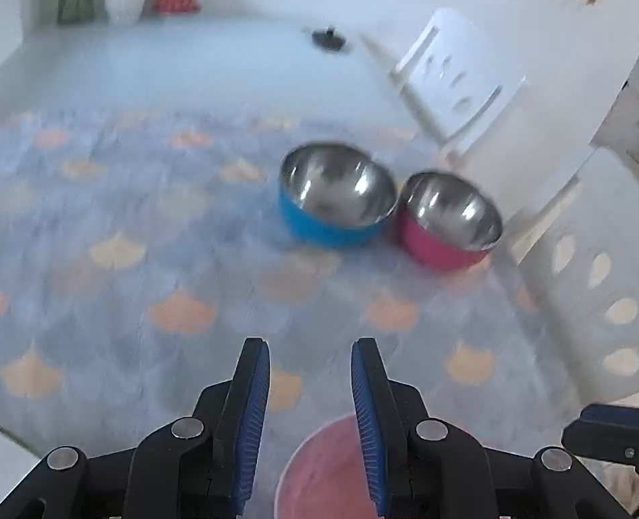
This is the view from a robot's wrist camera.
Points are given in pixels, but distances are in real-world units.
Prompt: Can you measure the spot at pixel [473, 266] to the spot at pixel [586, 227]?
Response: 18.5 cm

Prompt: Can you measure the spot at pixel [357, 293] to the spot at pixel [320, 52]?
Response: 62.0 cm

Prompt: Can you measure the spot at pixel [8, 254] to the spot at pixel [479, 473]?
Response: 42.0 cm

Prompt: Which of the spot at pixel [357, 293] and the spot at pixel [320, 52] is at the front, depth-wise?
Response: the spot at pixel [357, 293]

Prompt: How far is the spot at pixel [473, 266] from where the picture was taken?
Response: 45.7 cm

